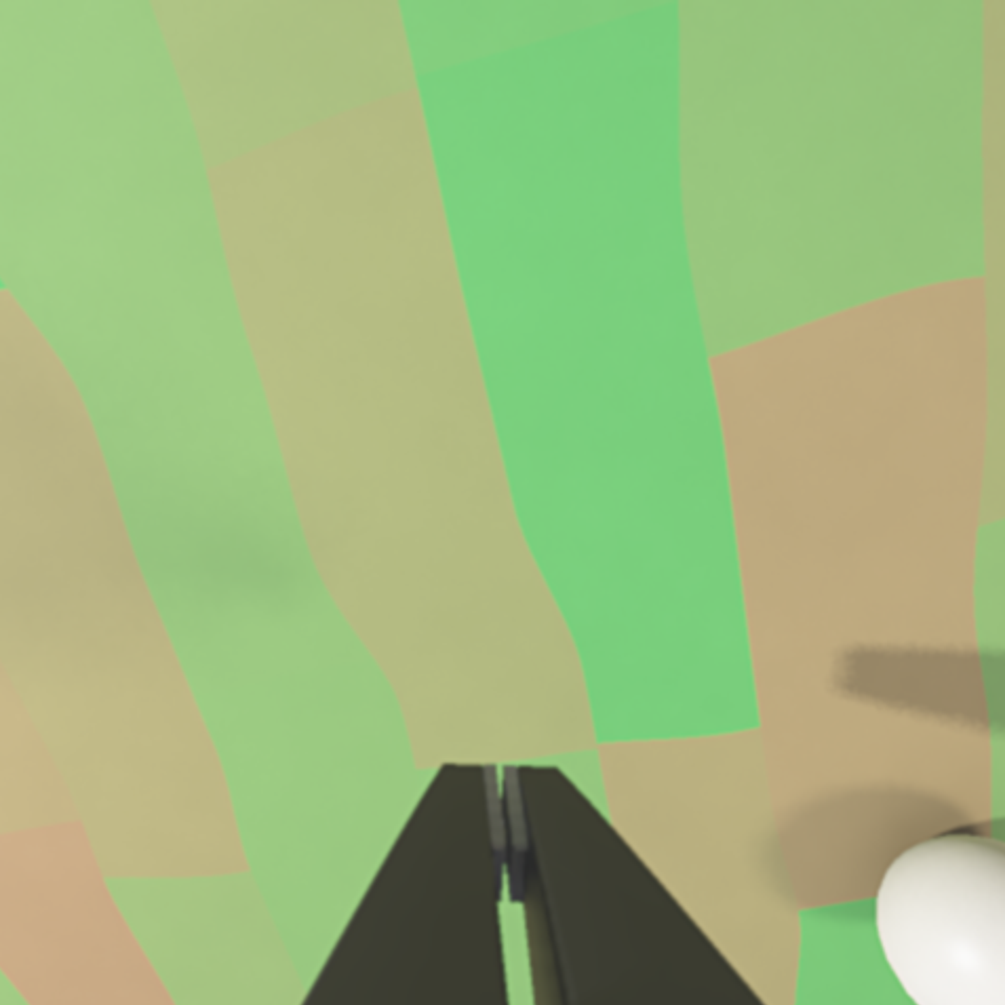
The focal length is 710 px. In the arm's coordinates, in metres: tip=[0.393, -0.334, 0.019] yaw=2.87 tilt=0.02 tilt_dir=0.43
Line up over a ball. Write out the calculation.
Ball: pixel (984, 928)
Spot straight below the gripper: (483, 619)
Offset right in the picture ≈ 0.096 m
Offset up in the picture ≈ -0.046 m
Picture right, in the arm's axes = (cos(yaw), sin(yaw)) = (cos(2.87), sin(2.87)) = (-0.963, 0.268)
Picture up, in the arm's axes = (-sin(yaw), cos(yaw)) = (-0.268, -0.963)
Move = offset right * picture right + offset up * picture up = 0.096 * (-0.963, 0.268) + (-0.046) * (-0.268, -0.963) = (-0.080, 0.070) m
New position = tip + move = (0.393, -0.334) + (-0.080, 0.070) = (0.313, -0.264) m
Length of the move = sqrt((-0.080)^2 + 0.070^2) = 0.106 m
Lined up before moving (within 0.02 m)? 0.106 >= 0.02, so no
